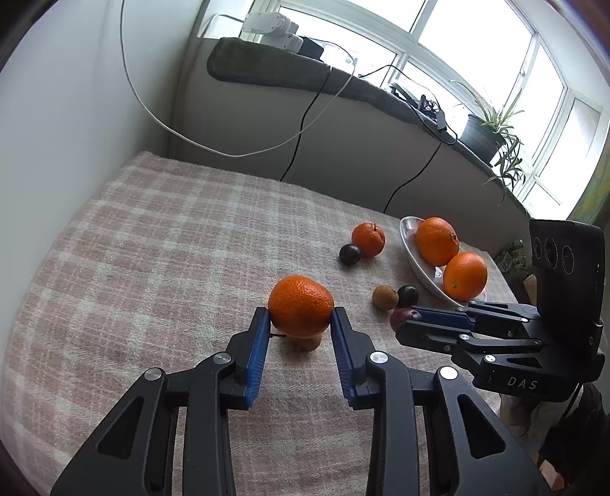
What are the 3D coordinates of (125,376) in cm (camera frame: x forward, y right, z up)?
(10.0, -10.9, -7.6)

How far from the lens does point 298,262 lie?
0.765 feet

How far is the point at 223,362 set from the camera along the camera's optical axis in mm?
77

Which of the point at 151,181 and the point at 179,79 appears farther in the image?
the point at 179,79

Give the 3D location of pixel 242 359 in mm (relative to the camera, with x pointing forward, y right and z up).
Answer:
(79, -21, -39)

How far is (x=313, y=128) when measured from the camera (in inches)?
15.51

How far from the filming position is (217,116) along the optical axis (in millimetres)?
366

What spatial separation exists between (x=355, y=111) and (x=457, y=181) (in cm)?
34.1

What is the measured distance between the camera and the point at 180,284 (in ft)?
0.546

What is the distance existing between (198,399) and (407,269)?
0.298 m

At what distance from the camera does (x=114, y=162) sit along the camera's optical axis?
0.210 metres

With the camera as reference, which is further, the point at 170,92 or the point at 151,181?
the point at 170,92

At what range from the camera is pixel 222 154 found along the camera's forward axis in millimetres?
412

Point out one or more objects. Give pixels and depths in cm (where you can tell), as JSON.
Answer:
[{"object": "checked cloth", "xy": [153, 248], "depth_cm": 17.7}, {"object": "mandarin", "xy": [300, 305], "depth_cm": 11.5}, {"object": "potted plant", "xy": [492, 130]}]

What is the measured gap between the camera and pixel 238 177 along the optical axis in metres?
0.301

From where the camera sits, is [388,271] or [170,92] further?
[170,92]

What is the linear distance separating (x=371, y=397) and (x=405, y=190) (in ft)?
1.750

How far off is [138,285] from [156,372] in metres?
0.113
